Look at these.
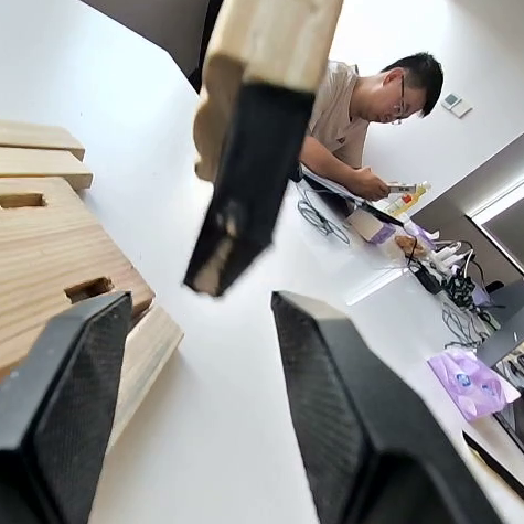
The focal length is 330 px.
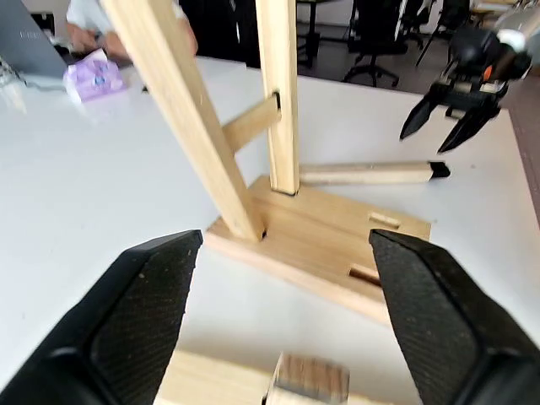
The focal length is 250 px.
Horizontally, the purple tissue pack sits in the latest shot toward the left.
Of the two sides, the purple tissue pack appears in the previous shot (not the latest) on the right.
